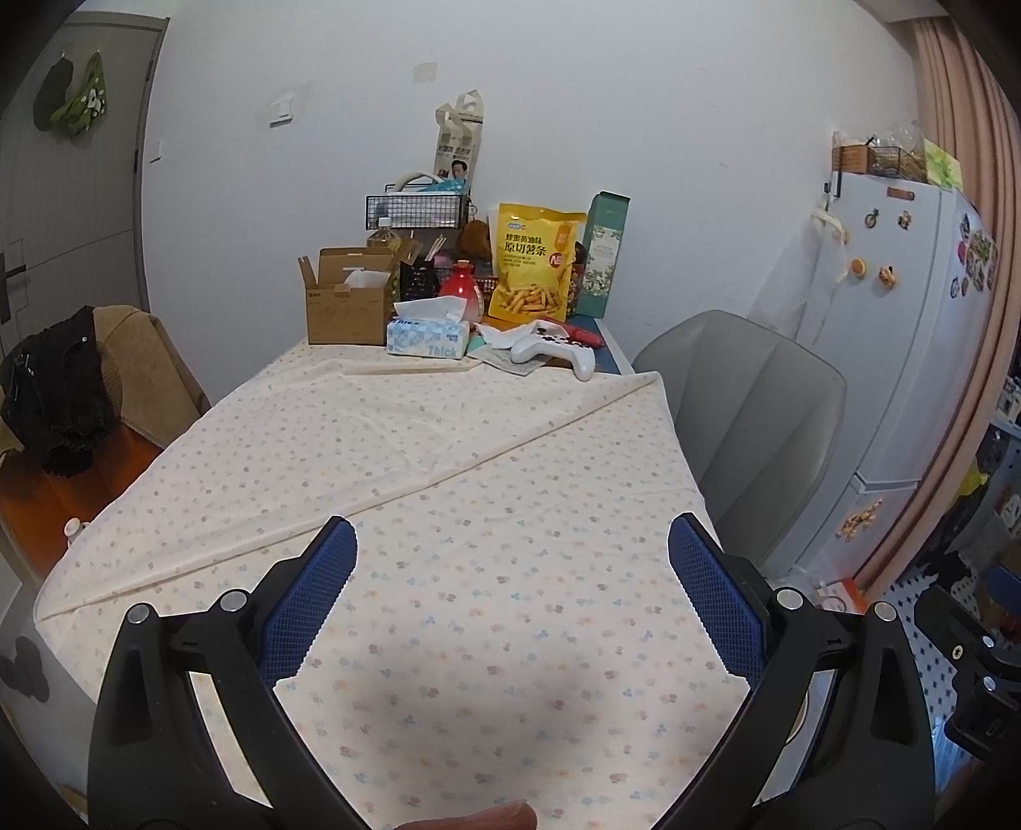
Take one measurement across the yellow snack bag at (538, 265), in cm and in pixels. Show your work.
True span: about 17.9 cm
Opposite edges: (496, 260), (571, 270)
Span in pixels = sqrt((571 - 496)^2 + (270 - 260)^2) = 76 px
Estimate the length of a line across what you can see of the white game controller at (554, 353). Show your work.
True span: about 15.0 cm
Opposite edges: (514, 343), (595, 365)
Span in pixels = sqrt((595 - 514)^2 + (365 - 343)^2) = 84 px
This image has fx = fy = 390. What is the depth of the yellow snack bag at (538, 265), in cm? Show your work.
Depth = focal length * true span / span in pixels = 390 * 17.9 / 76 = 91.9 cm
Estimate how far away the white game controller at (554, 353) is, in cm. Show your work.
Depth = focal length * true span / span in pixels = 390 * 15.0 / 84 = 69.6 cm
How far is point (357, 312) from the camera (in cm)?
67.7
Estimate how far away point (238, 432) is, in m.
0.43
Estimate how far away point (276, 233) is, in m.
1.02
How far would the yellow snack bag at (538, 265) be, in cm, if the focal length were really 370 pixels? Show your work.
Depth = focal length * true span / span in pixels = 370 * 17.9 / 76 = 87.1 cm
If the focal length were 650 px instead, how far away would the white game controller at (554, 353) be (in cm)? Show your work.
Depth = focal length * true span / span in pixels = 650 * 15.0 / 84 = 116.1 cm
